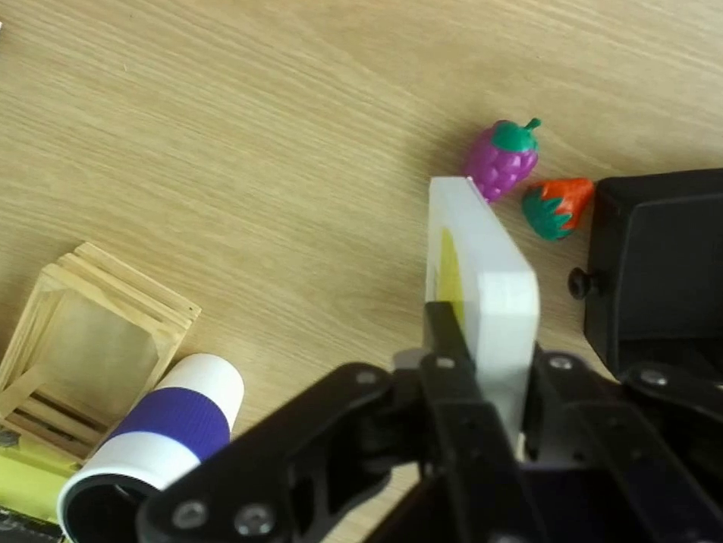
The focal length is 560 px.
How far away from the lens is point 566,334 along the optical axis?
0.46 meters

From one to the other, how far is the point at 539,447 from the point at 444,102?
12.56 inches

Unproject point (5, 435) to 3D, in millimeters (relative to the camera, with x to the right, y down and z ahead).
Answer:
(-307, 142, 487)

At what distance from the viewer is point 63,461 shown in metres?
0.49

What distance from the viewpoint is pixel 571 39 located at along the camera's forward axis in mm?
378

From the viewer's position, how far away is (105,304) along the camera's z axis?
418 mm

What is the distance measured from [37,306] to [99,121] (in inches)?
5.88

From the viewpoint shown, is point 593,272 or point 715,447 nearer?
point 715,447

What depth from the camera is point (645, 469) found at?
8.5 centimetres

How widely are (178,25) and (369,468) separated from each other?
14.80 inches

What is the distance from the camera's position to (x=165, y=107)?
16.57 inches

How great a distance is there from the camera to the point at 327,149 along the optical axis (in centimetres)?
42.1

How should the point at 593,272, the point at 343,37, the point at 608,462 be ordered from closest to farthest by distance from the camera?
1. the point at 608,462
2. the point at 343,37
3. the point at 593,272

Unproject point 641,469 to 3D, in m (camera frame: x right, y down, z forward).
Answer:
(0.043, 0.031, 0.085)

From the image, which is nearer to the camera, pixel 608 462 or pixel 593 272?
pixel 608 462

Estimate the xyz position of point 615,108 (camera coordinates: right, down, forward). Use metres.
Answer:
(0.180, -0.116, 0.391)

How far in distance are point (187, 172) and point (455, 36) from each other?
225mm

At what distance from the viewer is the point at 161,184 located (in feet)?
1.46

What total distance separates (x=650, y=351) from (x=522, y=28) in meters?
0.26

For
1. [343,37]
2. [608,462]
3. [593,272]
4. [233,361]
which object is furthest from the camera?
[233,361]

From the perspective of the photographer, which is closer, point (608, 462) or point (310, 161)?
point (608, 462)

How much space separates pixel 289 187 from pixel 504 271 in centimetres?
32.4

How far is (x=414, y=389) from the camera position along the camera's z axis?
0.12 m
